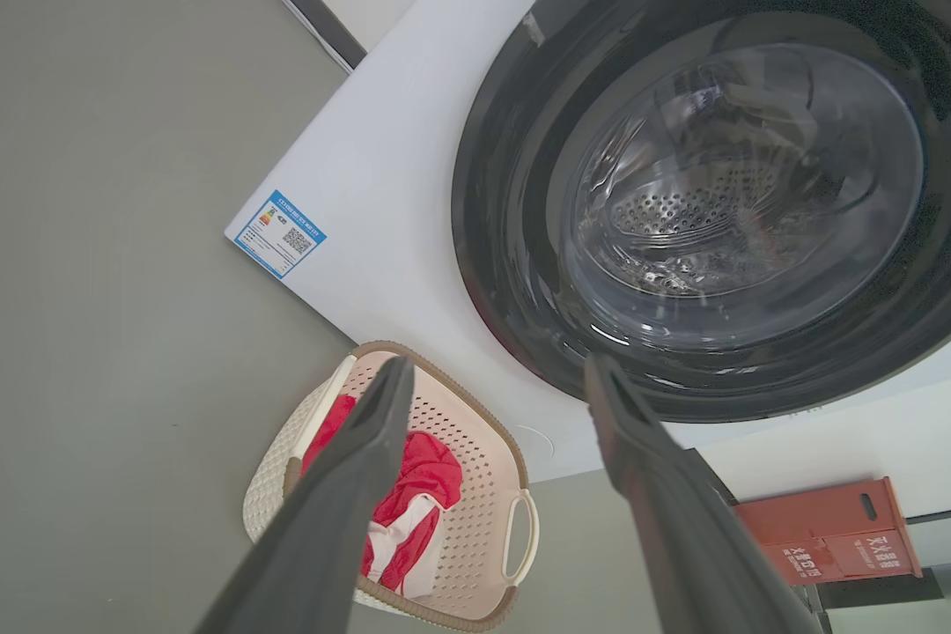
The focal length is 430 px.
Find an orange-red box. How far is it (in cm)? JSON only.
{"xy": [824, 528], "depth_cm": 137.4}
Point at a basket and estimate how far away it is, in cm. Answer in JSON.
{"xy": [475, 441], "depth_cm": 59.3}
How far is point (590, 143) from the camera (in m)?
0.378
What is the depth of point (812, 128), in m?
0.357
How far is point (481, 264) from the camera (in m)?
0.439
